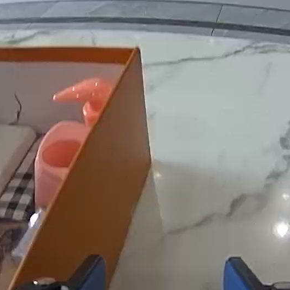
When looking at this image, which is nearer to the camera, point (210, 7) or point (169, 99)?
point (169, 99)

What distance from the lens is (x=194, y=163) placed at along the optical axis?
0.373 m

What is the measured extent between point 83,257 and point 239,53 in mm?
381

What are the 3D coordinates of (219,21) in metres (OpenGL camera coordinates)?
(0.284, 0.486, -1.534)

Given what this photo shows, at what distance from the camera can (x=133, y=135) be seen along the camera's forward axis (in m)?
0.308

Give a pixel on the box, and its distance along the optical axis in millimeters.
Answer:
(113, 216), 276 millimeters

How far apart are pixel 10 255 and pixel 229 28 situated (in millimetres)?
1378

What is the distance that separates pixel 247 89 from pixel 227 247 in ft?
0.714

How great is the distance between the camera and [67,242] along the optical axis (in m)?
0.207

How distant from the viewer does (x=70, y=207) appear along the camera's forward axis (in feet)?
0.680

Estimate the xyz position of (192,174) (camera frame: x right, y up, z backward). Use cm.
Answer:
(4.2, -2.6, -36.3)

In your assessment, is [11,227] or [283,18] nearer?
[11,227]

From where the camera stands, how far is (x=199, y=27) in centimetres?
150.5

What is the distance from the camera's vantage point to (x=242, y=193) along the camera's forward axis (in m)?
0.339

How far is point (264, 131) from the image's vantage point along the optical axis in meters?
0.397

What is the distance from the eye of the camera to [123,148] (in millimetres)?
290

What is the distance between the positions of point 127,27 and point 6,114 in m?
1.243

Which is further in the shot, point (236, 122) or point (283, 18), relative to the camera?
point (283, 18)
